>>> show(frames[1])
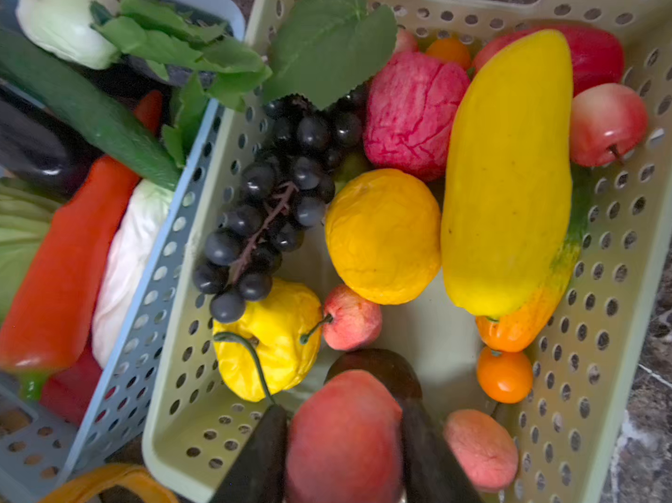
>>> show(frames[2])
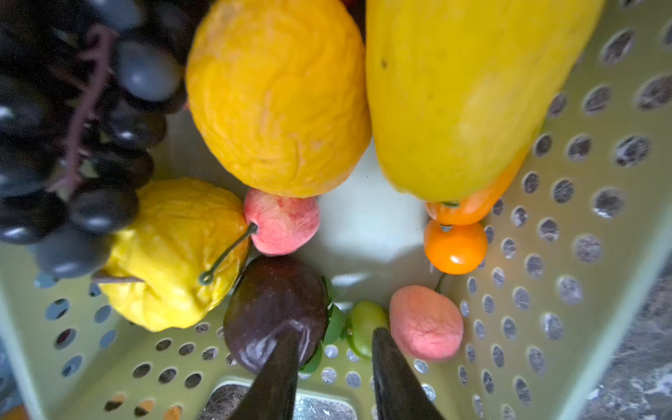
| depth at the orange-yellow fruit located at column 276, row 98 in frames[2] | 66 mm. |
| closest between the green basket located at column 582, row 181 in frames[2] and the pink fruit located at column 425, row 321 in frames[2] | The green basket. |
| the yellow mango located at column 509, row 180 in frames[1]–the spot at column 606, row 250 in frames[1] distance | 68 mm. |
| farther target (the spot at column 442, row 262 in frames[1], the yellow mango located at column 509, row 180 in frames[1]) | The spot at column 442, row 262 in frames[1]. |
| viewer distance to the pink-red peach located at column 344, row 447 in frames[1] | 84 mm. |
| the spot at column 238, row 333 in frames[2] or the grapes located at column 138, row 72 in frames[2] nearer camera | The grapes located at column 138, row 72 in frames[2]. |
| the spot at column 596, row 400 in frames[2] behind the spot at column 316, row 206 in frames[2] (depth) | 46 mm. |
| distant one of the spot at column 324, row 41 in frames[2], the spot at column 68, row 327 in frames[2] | The spot at column 68, row 327 in frames[2]. |
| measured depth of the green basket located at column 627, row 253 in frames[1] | 138 mm. |
